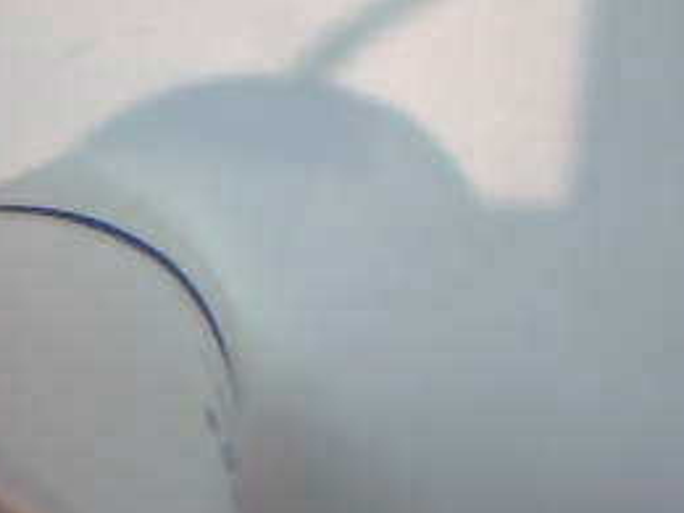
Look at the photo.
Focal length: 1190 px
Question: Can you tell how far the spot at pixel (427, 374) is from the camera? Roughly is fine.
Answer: Roughly 17 cm.

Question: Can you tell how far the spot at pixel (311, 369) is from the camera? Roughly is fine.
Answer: Roughly 17 cm.

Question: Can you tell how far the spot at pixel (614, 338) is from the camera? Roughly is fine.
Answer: Roughly 16 cm.

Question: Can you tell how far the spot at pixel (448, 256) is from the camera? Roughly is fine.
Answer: Roughly 16 cm.

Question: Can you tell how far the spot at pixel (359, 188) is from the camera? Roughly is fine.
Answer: Roughly 16 cm.

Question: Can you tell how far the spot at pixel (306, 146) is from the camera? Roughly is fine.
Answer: Roughly 16 cm.

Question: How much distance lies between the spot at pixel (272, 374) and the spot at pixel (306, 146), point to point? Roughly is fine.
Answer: Roughly 3 cm.

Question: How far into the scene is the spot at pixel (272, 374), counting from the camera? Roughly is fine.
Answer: Roughly 17 cm.

